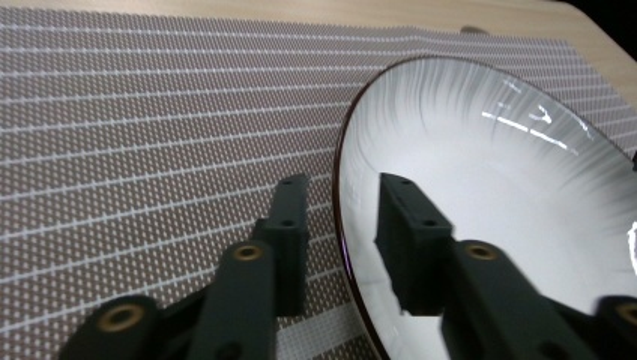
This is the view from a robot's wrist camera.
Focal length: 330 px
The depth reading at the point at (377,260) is 11 centimeters.
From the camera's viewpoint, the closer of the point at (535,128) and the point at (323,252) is the point at (323,252).
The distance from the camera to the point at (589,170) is 18 centimeters.
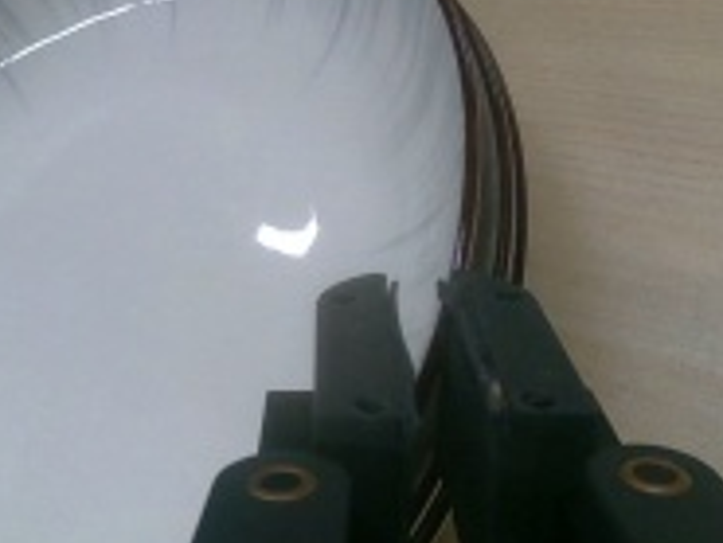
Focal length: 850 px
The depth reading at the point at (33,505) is 18 centimeters.
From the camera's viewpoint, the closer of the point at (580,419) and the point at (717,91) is the point at (580,419).
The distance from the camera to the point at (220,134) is 19 centimeters.
